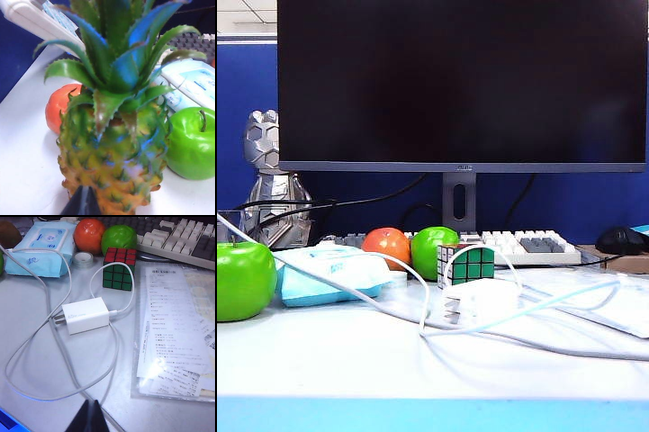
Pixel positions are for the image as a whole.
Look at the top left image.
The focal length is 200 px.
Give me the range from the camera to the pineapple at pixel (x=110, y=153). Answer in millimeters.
About 145 millimeters.
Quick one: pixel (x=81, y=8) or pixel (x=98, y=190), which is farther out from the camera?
Pixel (x=98, y=190).
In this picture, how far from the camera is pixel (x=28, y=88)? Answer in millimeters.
About 371 millimeters.
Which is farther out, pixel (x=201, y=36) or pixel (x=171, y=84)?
Pixel (x=201, y=36).
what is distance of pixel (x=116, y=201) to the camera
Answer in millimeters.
About 164 millimeters.
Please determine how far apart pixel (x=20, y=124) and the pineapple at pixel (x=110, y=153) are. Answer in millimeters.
About 209 millimeters.
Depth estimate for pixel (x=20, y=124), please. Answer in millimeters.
About 305 millimeters.
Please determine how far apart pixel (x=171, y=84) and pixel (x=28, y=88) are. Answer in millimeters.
About 252 millimeters.
